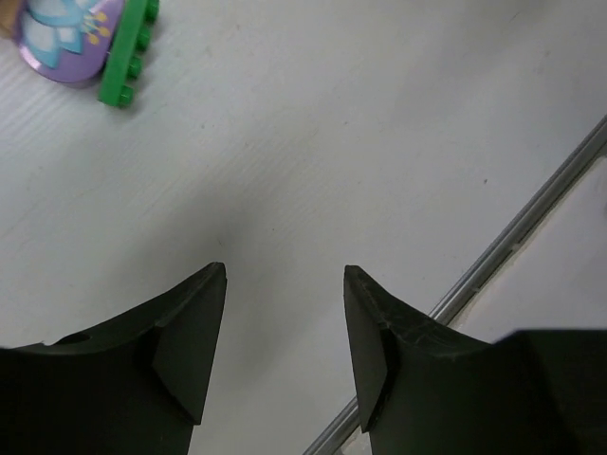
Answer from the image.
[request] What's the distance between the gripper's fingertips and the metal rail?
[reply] Approx. 15.5 inches.
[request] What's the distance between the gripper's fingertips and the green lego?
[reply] Approx. 5.4 inches.
